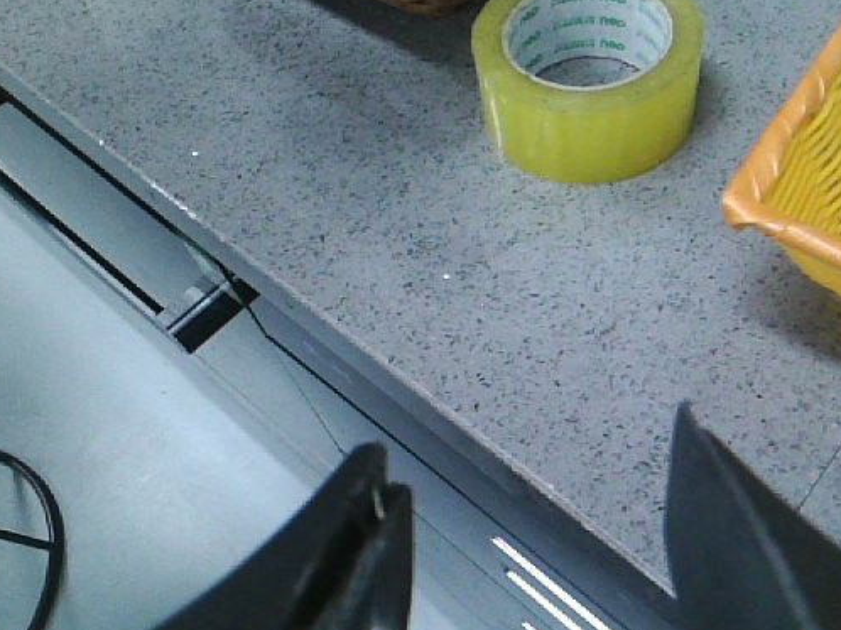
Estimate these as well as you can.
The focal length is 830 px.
Question: What is the fingertip distance to the tape near (617,21)?
Answer: Estimated at 36.2 centimetres.

